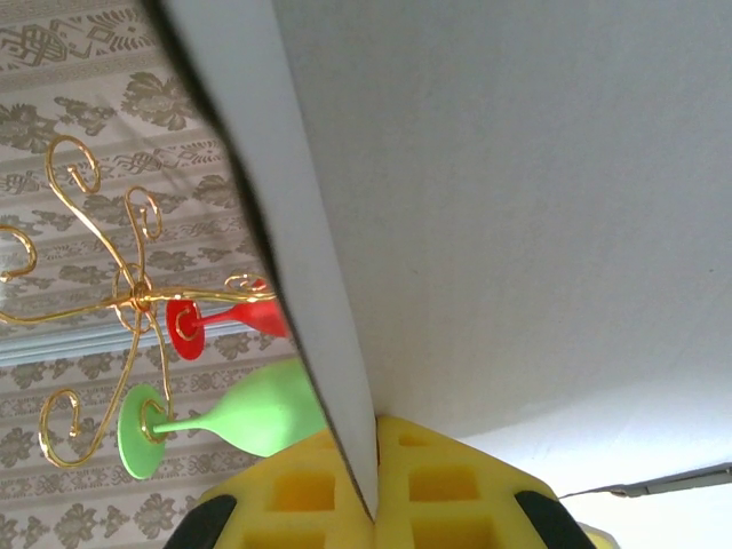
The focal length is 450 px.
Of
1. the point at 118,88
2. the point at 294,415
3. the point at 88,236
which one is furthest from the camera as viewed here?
the point at 88,236

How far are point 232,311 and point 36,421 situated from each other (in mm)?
660

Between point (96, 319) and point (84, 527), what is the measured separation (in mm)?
353

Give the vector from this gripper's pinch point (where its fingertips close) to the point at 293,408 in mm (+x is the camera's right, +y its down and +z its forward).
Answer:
(-58, 65, 242)

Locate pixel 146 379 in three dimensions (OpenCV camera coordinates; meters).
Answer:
(-0.419, 0.198, 0.836)

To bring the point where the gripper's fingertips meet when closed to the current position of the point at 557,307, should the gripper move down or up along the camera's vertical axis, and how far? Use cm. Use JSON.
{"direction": "up", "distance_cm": 2.8}

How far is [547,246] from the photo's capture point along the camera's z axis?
0.09 meters

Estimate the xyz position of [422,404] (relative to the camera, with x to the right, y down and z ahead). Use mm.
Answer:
(13, 32, 109)

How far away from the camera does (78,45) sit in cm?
33.4

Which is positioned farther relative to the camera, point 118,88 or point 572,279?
point 118,88

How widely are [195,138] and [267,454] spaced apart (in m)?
0.30

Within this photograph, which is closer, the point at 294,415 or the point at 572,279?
the point at 572,279

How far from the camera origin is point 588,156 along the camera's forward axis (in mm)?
80

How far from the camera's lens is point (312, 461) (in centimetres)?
7.3

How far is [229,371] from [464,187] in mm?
816

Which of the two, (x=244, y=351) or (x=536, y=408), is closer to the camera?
(x=536, y=408)

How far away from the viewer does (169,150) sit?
44.8 cm

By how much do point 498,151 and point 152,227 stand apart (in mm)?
565

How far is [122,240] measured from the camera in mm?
586

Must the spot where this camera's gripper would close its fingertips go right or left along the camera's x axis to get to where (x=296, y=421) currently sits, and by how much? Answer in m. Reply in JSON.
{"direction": "left", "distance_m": 0.056}

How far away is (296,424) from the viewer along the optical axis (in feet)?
1.10

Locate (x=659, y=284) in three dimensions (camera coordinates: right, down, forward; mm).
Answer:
(66, 2, 101)

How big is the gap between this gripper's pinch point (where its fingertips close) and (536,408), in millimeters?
54

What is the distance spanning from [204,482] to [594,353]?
2.628ft

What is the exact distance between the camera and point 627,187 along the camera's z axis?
8.5 cm

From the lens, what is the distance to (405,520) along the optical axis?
5.8 cm

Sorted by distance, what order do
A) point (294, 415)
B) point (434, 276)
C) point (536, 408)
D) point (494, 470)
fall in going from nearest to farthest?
point (494, 470) < point (434, 276) < point (536, 408) < point (294, 415)
